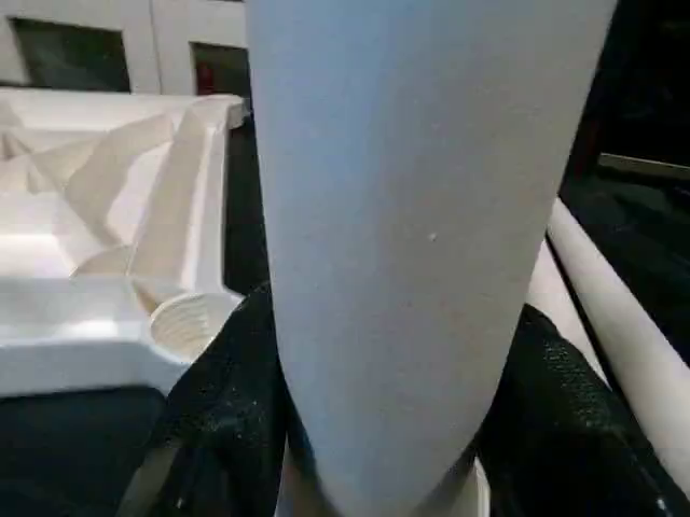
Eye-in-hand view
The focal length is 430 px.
1. Could you check which is nearer to the camera, point (388, 98) or point (242, 326)?
Point (388, 98)
2. Could you check which is nearer to the camera, point (343, 41) or point (497, 340)?
Point (343, 41)
3. Estimate the real-world distance between point (349, 136) and the leg at (410, 215).
Around 11 millimeters
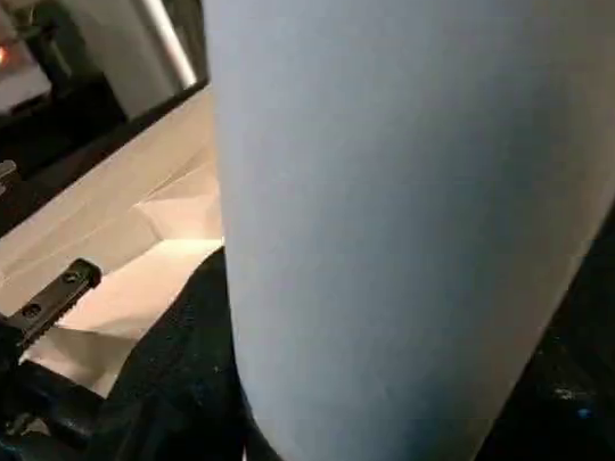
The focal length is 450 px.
4. Could you check which is nearer to the camera, point (247, 376) or the tube at (404, 230)?
The tube at (404, 230)
5. Estimate the real-world distance between point (549, 7) and the tube at (404, 230).
Around 24 millimeters
